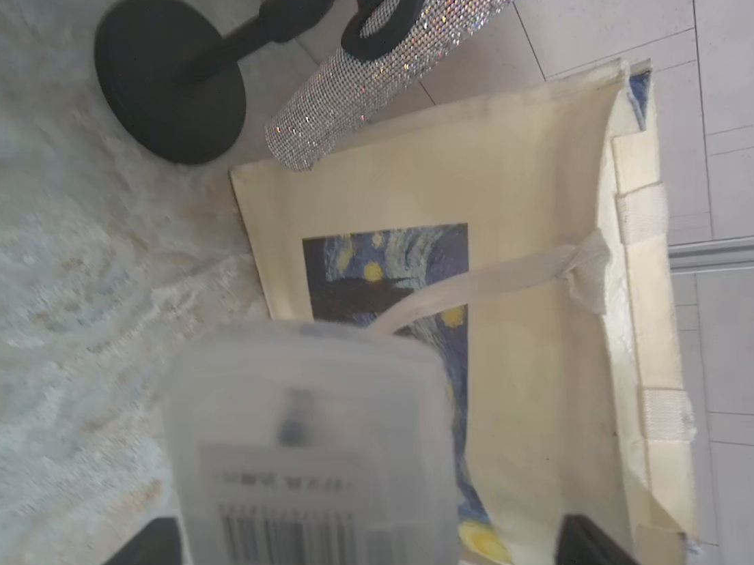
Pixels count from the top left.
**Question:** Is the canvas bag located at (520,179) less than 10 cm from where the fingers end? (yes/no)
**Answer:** No.

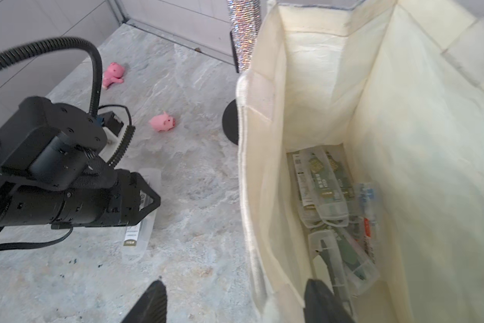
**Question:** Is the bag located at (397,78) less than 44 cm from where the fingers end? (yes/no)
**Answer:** Yes.

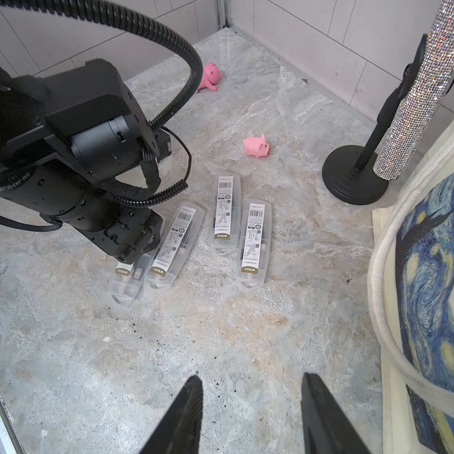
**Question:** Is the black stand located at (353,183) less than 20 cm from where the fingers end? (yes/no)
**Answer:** No.

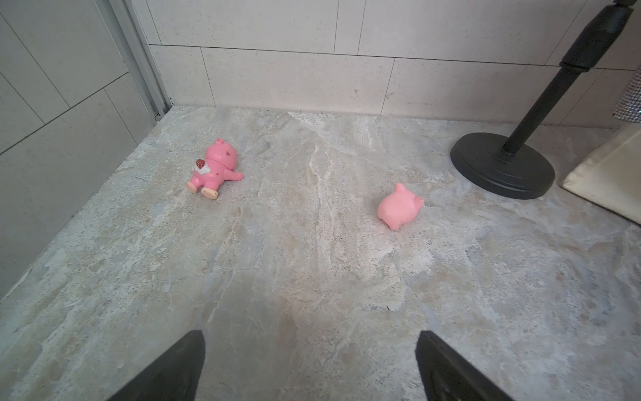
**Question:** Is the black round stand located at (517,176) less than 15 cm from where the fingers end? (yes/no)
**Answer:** No.

